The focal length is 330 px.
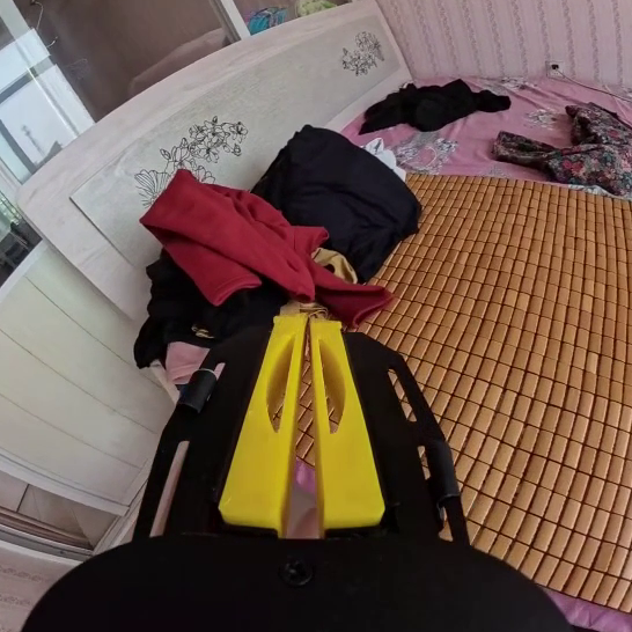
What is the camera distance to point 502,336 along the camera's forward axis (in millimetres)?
565

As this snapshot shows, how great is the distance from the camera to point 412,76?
1.75 m

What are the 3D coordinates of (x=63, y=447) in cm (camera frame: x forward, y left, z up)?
(97.6, 97.8, -50.9)

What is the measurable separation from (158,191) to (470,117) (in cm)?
130.1

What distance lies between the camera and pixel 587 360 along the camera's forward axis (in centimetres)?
46.7

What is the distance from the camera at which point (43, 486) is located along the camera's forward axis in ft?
3.03

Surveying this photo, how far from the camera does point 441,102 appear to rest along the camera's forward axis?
125.8 cm

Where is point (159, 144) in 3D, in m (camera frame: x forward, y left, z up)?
(0.834, 0.468, 0.515)

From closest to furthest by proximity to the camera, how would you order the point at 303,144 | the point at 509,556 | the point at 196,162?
1. the point at 509,556
2. the point at 303,144
3. the point at 196,162

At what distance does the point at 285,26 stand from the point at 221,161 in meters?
0.74

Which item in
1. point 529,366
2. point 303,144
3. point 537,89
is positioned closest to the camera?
point 529,366

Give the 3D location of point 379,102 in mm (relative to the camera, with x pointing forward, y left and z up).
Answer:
(1457, -328, 1095)

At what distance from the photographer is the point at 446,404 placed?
529mm

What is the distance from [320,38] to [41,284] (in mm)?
1521

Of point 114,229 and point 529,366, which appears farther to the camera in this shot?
point 114,229

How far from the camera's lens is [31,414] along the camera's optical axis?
0.86 meters

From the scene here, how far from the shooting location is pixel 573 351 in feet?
1.60

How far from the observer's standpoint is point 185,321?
2.007 ft

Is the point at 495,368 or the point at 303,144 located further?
the point at 303,144

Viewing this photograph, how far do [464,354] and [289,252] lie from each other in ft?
1.29

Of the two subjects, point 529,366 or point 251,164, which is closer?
point 529,366

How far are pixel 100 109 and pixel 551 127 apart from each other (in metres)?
1.61

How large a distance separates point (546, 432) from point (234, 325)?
0.58 m
